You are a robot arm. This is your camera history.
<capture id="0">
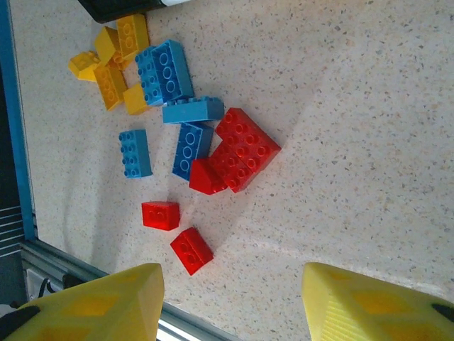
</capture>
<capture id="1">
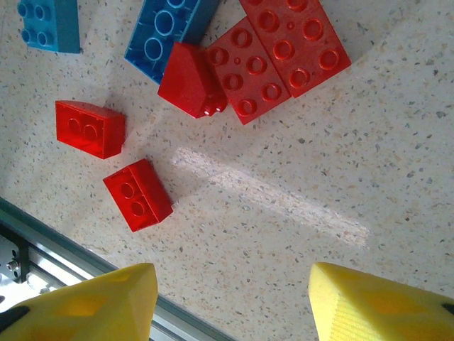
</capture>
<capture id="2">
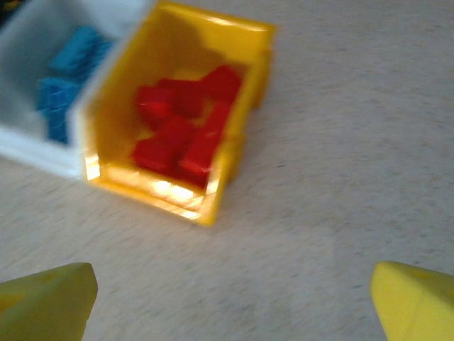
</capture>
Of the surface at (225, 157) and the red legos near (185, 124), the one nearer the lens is the surface at (225, 157).
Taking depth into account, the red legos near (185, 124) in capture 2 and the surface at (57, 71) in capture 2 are 166 mm apart.
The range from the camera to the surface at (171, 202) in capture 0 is 366 mm.
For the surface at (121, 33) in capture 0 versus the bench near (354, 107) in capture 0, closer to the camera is the bench near (354, 107) in capture 0.
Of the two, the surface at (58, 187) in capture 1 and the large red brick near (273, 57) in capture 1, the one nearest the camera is the large red brick near (273, 57) in capture 1.
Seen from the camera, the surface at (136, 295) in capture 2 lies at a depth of 234 mm.
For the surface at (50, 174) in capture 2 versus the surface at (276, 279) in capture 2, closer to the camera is the surface at (276, 279) in capture 2.
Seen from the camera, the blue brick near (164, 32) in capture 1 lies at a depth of 159 mm.
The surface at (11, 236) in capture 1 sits 327 mm from the camera.
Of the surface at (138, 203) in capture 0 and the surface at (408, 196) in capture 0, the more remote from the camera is the surface at (138, 203) in capture 0.
